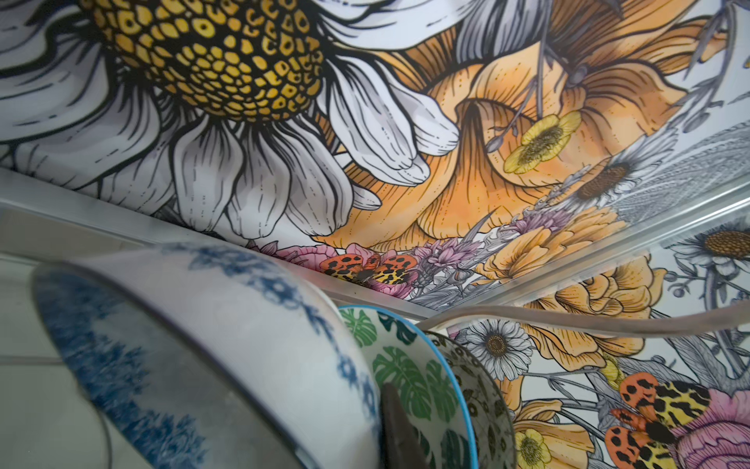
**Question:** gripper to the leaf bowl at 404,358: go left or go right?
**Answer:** The leaf bowl at 404,358? right.

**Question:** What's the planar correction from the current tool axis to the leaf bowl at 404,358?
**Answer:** Move the gripper 0.9 in right and 1.3 in down.

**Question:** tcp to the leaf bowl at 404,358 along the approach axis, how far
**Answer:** Looks like 1.8 in.

